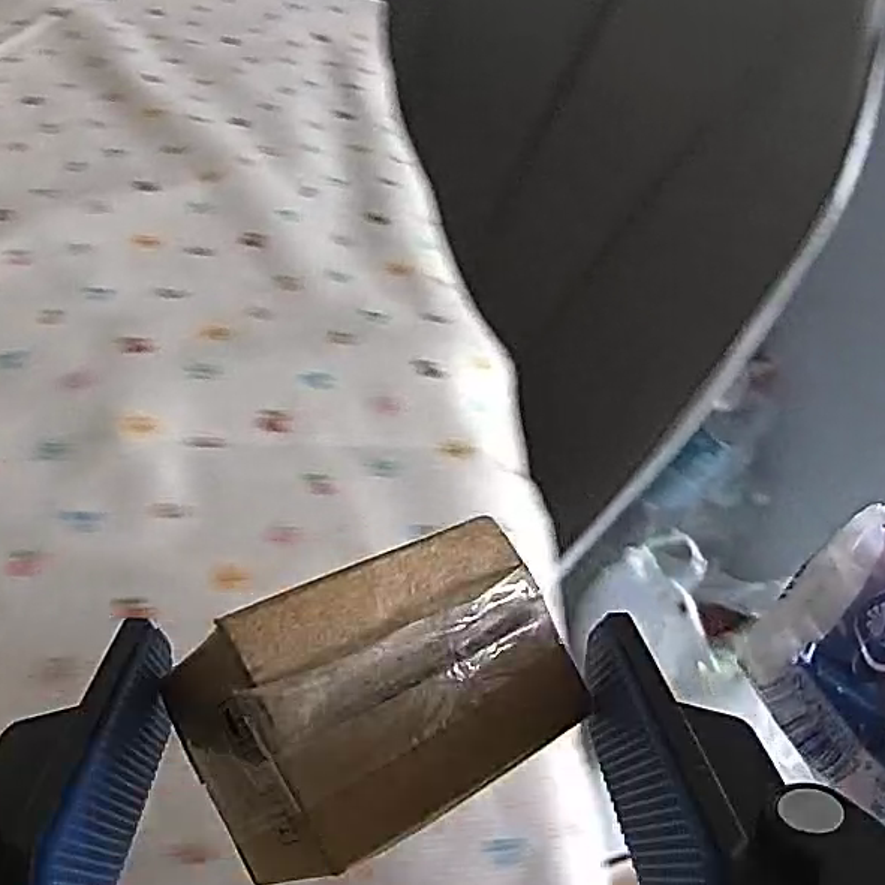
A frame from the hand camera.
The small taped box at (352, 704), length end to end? Probably 48 mm.
